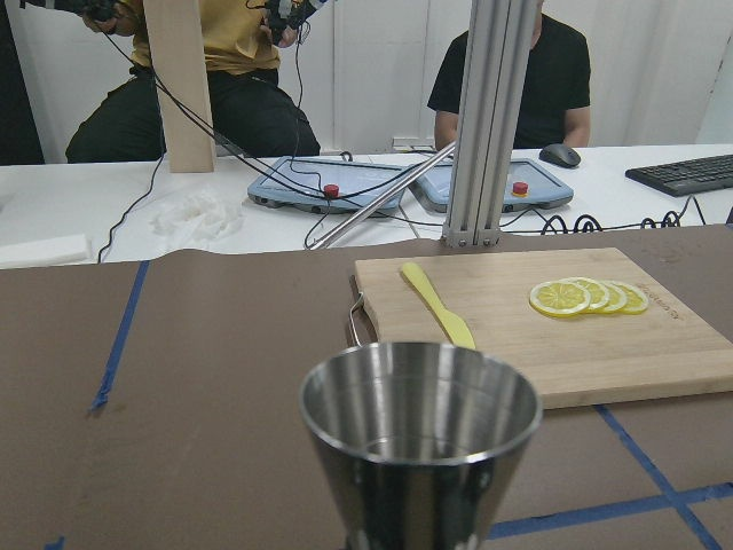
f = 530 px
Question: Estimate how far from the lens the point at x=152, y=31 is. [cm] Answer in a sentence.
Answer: The point at x=152, y=31 has a depth from the camera of 103.3 cm.

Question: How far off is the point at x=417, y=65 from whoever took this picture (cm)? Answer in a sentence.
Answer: The point at x=417, y=65 has a depth from the camera of 242.5 cm.

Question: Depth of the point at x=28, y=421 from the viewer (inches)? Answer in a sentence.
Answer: The point at x=28, y=421 sits 16.0 in from the camera.

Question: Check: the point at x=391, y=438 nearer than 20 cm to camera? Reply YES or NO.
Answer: YES.

